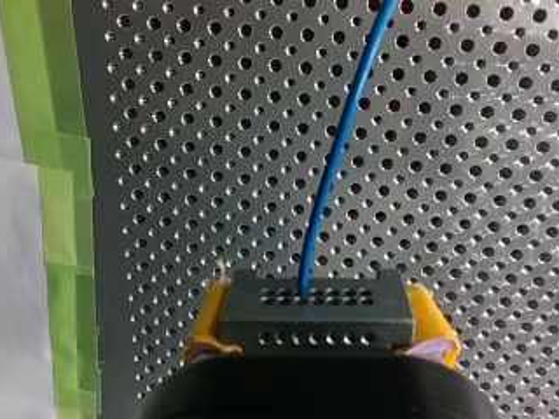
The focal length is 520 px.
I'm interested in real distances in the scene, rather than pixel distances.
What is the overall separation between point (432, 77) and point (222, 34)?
139 millimetres

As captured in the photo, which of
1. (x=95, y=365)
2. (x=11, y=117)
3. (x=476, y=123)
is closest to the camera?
(x=476, y=123)

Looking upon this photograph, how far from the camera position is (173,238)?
0.408 meters

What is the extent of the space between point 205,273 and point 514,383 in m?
0.265

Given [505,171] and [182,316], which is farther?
[182,316]

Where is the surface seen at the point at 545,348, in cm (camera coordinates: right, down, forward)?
(21.0, 11.0, 40.3)

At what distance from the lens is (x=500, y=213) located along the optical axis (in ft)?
1.193

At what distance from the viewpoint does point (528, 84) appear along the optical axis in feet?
1.095

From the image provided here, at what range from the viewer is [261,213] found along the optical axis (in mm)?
391

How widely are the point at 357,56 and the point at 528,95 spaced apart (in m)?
0.112

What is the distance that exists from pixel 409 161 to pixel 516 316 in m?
0.152

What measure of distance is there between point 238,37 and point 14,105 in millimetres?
169

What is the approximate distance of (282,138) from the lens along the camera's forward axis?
367 millimetres

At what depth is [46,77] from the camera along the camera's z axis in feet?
1.228

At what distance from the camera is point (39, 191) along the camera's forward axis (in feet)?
1.343

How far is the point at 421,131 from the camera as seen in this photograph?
13.82 inches

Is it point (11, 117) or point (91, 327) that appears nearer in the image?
point (11, 117)

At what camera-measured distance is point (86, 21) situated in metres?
0.356

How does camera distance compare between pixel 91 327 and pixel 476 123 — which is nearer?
pixel 476 123

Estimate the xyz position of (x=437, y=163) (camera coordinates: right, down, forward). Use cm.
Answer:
(10.9, -3.2, 35.7)

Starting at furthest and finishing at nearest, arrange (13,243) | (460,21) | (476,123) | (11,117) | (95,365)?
1. (95,365)
2. (13,243)
3. (11,117)
4. (476,123)
5. (460,21)

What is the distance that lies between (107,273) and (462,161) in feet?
0.934

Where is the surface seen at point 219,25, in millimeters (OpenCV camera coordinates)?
(-39, -120, 350)
